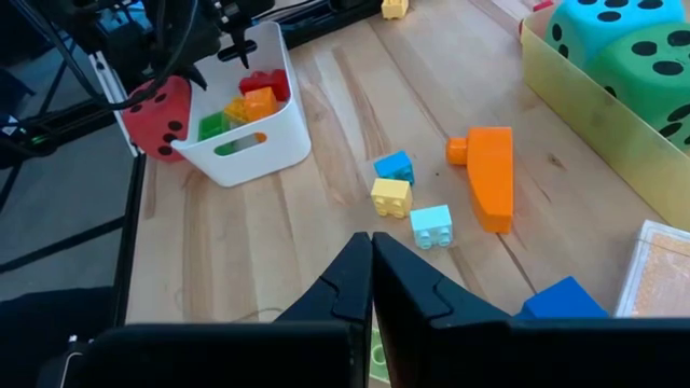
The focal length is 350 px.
Estimate depth: the spot at pixel (300, 32).
=> 0.549 metres
Which has the larger distance to the camera, the spot at pixel (236, 220) or the spot at pixel (656, 108)?
=> the spot at pixel (236, 220)
Camera-to-spot at pixel (620, 58) range?
=> 0.269 metres
How far away from the viewer does the spot at pixel (623, 164) sit?
=> 0.288 metres
What's the as-the-crow-flies distance from the spot at pixel (356, 218) to the spot at pixel (620, 58)?
=> 0.252 metres
How far is the spot at pixel (356, 218) from me, looking through this camera?
=> 0.346 metres
How much is the distance from the spot at pixel (354, 192) to the spot at pixel (300, 32)?
=> 0.320 metres
